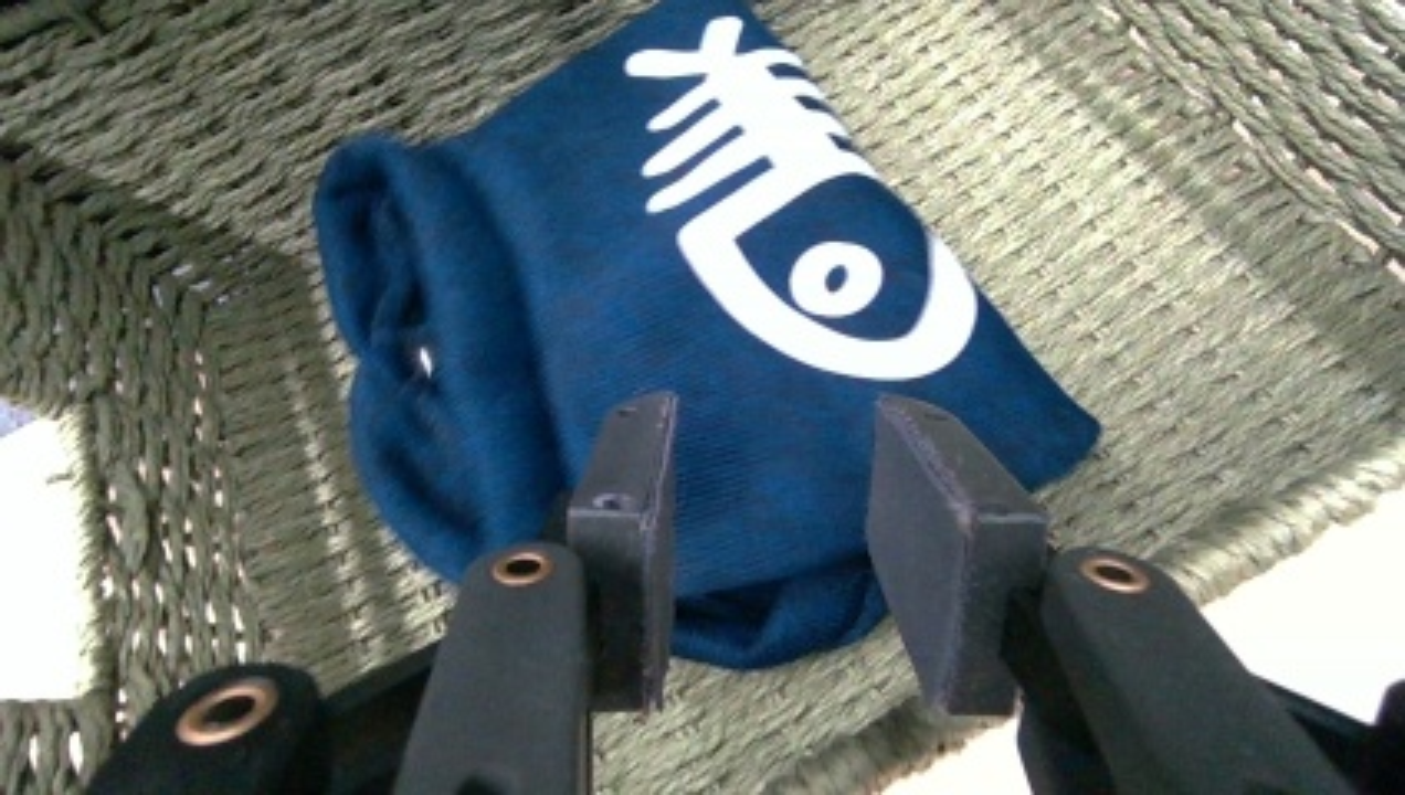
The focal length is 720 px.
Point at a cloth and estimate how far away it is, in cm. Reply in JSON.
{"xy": [548, 269], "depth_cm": 20.6}
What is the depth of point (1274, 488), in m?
0.208
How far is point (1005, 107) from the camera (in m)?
0.280
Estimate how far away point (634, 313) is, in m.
0.195
